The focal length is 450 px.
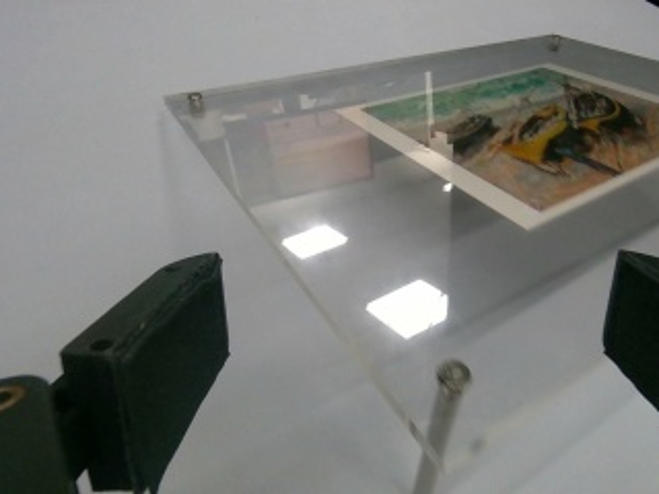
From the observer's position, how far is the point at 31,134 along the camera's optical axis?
0.24 metres

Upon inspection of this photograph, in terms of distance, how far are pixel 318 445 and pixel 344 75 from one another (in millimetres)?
241

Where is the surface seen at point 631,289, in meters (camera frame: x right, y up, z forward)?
(0.059, -0.008, 0.082)

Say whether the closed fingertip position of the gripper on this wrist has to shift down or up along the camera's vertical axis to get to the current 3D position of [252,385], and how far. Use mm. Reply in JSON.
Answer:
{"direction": "down", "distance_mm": 43}

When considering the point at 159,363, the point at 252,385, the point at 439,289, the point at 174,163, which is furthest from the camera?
the point at 174,163

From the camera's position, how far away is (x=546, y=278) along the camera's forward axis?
0.674 ft

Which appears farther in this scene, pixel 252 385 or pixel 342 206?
pixel 342 206

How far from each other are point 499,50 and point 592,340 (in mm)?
260

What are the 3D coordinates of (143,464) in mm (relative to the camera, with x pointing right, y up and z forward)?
(-26, -31, 65)

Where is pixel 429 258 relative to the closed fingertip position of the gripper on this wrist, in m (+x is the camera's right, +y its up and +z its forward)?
(0.028, 0.002, 0.096)

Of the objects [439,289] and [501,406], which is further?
[439,289]

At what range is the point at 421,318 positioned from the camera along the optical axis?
18.7cm

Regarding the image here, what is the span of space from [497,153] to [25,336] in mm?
201

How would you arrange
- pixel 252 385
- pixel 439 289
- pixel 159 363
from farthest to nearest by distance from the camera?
pixel 439 289
pixel 252 385
pixel 159 363

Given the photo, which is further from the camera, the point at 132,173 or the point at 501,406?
the point at 132,173

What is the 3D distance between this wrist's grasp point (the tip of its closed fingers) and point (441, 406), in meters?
0.08

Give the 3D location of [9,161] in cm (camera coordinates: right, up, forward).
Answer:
(-15.2, 4.1, 22.5)

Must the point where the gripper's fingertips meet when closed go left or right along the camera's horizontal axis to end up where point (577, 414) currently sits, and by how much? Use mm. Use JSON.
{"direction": "right", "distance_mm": 77}

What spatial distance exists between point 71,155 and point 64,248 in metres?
0.06

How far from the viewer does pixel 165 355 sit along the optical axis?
0.237ft

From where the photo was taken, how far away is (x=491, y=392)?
0.550 feet

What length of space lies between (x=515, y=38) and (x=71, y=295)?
1.261 ft

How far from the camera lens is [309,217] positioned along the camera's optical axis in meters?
0.22

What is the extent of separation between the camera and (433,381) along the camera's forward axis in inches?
6.64

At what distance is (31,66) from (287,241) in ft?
0.65

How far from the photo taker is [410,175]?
0.24 meters

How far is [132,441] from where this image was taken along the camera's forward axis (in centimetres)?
6.3
